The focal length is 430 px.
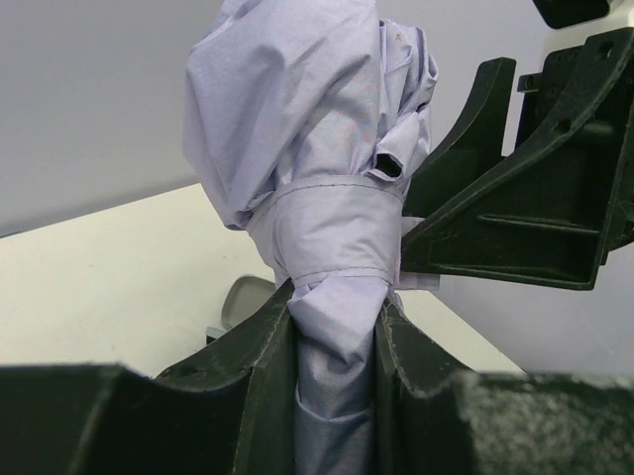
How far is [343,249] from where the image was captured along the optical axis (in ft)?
0.39

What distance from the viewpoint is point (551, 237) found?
0.17m

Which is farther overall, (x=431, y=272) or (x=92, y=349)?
(x=92, y=349)

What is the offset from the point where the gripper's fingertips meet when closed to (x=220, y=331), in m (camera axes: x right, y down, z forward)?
(-0.130, 0.101, 0.410)

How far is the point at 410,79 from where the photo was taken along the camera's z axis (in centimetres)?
13.8

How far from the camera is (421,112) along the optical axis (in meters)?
0.14

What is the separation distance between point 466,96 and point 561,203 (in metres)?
0.59

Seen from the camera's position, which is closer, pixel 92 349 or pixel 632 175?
pixel 632 175

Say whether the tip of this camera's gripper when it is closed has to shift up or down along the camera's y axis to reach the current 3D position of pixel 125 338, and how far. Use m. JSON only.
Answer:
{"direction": "down", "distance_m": 0.104}

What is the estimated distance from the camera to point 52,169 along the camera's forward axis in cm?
58.1

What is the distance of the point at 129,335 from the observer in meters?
0.54

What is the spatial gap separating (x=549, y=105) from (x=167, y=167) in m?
0.65

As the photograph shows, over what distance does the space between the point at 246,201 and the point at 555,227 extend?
4.88 inches

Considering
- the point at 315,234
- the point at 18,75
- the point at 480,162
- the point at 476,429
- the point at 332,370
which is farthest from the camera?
the point at 18,75

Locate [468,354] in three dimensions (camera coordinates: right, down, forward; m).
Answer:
(0.258, 0.200, 0.707)

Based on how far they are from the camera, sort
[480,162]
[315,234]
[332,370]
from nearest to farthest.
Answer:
[332,370], [315,234], [480,162]

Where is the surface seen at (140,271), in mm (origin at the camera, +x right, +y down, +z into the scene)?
(-243, 48, 616)

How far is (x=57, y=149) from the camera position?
0.57 metres

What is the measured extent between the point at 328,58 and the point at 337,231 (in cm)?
4.8

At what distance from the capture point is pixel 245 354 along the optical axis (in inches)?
3.29

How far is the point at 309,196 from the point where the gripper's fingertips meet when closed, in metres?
0.04

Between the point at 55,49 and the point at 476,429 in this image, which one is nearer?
the point at 476,429

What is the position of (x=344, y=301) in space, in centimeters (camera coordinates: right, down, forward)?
(0.7, 1.6, 10.6)

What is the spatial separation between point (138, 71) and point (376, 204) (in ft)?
1.81

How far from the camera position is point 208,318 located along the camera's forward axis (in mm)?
596

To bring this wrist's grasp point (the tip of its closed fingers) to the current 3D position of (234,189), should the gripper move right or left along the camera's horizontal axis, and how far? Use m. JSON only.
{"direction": "left", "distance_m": 0.033}

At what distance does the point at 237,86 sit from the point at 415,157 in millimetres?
58
